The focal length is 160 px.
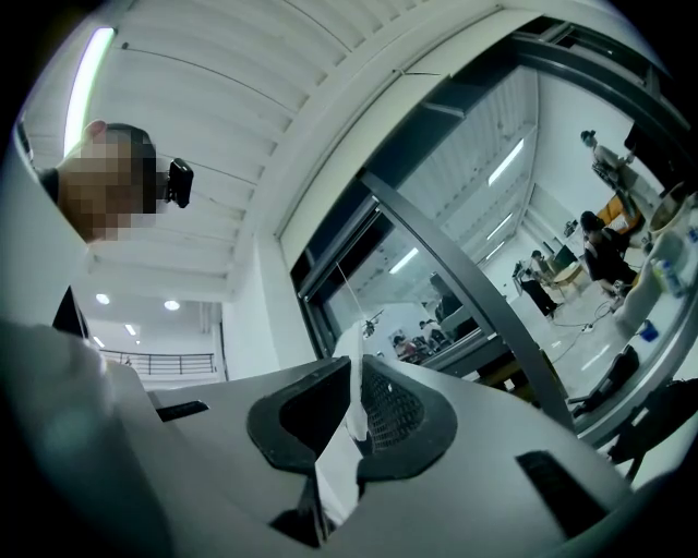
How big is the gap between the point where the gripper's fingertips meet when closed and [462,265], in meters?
0.539

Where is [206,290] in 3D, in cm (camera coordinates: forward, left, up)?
(162.7, 185.3, -16.8)

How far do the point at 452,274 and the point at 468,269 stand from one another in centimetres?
6.1

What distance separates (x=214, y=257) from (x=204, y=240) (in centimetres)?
28.2

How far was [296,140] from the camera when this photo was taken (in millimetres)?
1005

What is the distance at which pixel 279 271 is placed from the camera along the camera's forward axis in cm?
123.1

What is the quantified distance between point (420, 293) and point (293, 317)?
0.796m

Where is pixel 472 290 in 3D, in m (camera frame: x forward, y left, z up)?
(0.464, -0.377, -0.044)

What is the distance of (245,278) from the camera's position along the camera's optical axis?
140.5 cm

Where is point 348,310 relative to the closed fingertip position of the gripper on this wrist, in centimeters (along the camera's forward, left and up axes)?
(99.5, 4.2, -17.3)

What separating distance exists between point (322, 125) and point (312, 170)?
1.149 feet

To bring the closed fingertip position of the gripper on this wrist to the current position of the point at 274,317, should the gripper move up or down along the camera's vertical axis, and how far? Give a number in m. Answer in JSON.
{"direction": "down", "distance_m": 0.201}

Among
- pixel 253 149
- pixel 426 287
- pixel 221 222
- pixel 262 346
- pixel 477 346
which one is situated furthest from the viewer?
pixel 221 222

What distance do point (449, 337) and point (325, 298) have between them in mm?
853

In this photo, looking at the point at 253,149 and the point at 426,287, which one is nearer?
the point at 426,287

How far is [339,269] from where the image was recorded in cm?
96.4

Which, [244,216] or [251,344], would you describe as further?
[244,216]

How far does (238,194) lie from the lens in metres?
1.292

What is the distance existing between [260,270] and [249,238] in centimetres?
59.2

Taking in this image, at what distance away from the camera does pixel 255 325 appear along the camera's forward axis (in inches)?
41.89

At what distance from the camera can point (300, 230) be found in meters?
1.196

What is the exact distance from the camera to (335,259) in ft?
3.189

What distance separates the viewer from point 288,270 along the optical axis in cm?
127.3

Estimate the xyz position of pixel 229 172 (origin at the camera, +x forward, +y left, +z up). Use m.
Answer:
(1.118, 1.139, 0.944)

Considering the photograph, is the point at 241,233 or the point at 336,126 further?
the point at 241,233

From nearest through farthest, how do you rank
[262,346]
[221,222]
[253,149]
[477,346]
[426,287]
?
[477,346], [426,287], [262,346], [253,149], [221,222]

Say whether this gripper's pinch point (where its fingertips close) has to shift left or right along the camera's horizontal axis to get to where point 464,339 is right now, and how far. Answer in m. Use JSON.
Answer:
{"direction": "right", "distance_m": 0.406}
